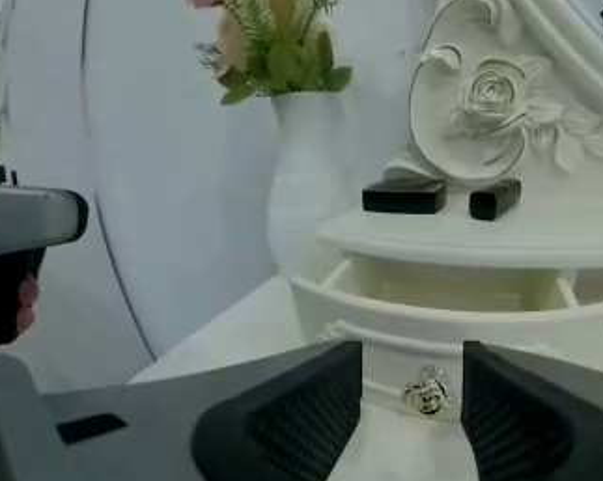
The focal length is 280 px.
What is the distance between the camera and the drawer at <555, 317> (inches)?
3.4in
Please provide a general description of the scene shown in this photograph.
The photograph shows an ornate white piece of furniture with an open drawer, on which two small black objects rest beside a carved frame. A white vase holding flowers and greenery stands to the left against a pale background. Dark gripper jaws extend into the foreground, and part of another grey and black device is visible at the left edge.
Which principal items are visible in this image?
Gripper jaws, white furniture, open drawer, vase, flowers, two black objects
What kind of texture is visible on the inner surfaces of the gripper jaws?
A grid-like, ridged texture
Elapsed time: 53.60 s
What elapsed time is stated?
53.60 s
